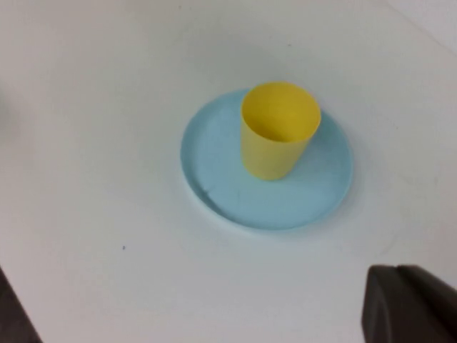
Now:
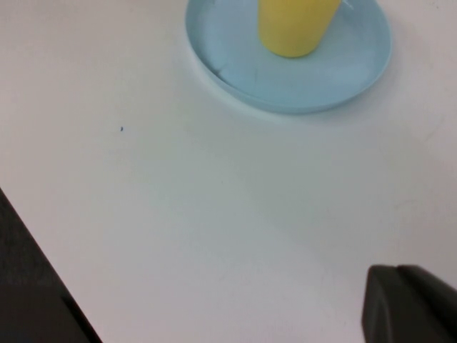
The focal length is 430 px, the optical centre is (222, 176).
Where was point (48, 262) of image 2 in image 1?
out of view
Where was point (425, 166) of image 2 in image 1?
hidden
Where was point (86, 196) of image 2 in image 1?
[94, 311]
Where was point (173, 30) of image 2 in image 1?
[170, 154]
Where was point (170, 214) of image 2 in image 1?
[164, 328]
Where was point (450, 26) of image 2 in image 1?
[405, 148]
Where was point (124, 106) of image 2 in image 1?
[128, 226]
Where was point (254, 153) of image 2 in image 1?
[236, 269]
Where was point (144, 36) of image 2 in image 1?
[146, 159]
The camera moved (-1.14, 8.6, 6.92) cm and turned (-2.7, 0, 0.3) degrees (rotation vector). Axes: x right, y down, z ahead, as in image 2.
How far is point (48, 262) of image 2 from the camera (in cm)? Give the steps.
Same point in image 1: out of view, so can't triangulate
Depth by eye ≈ 29.7 cm
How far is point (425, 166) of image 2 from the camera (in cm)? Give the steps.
Same point in image 1: hidden, so can't triangulate
Depth by eye ≈ 33.7 cm
